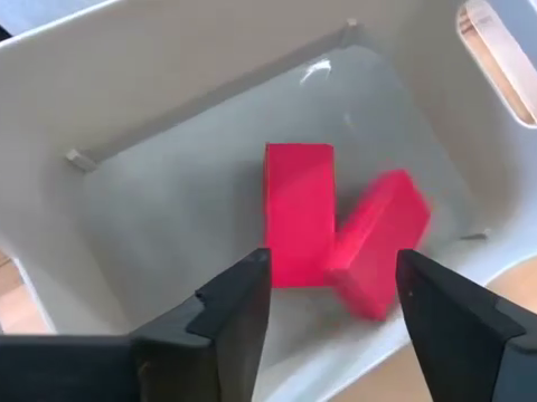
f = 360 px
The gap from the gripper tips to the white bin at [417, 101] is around 11.9 cm.
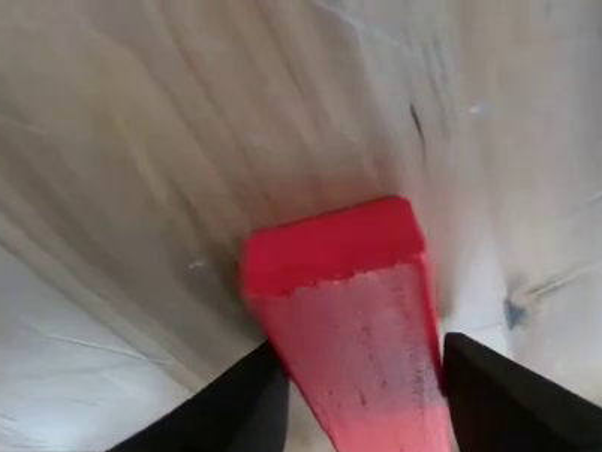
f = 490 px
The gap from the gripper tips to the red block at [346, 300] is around 3.4 cm.
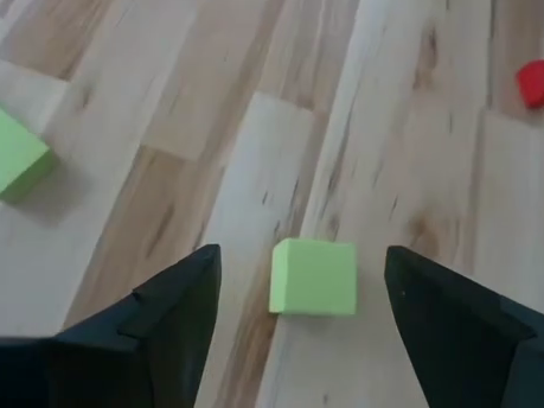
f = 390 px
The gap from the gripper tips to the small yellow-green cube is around 4.7 cm.
